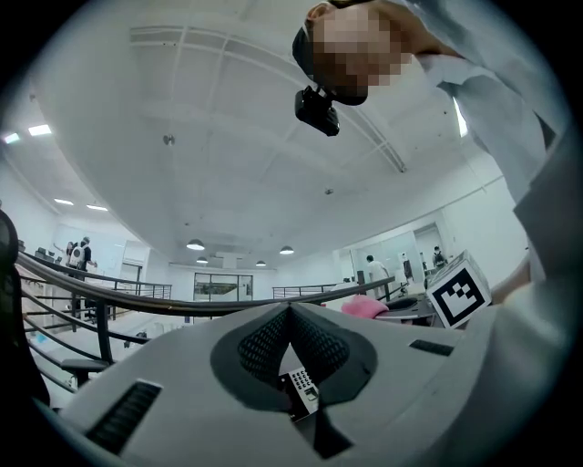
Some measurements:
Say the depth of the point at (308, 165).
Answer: 2.9 m
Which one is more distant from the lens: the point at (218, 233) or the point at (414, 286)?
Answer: the point at (218, 233)
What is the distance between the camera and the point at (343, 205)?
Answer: 4.2 m
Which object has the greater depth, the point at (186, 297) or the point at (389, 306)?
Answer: the point at (186, 297)
